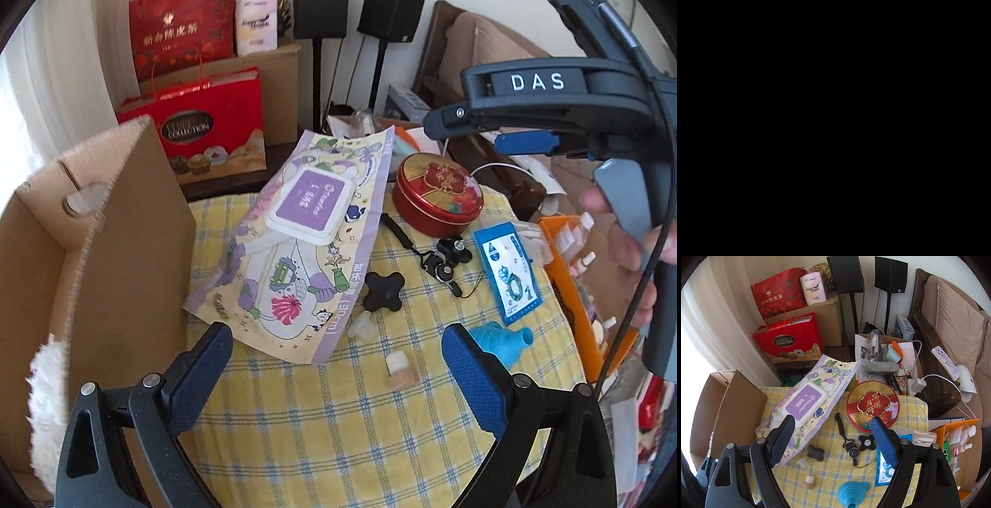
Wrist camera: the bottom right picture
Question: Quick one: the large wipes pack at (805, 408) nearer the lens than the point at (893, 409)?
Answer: no

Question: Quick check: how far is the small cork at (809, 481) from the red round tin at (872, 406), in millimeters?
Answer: 211 mm

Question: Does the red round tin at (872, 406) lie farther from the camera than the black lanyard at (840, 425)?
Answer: no

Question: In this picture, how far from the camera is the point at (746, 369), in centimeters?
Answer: 43.3 cm

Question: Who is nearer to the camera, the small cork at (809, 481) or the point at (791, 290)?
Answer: the small cork at (809, 481)

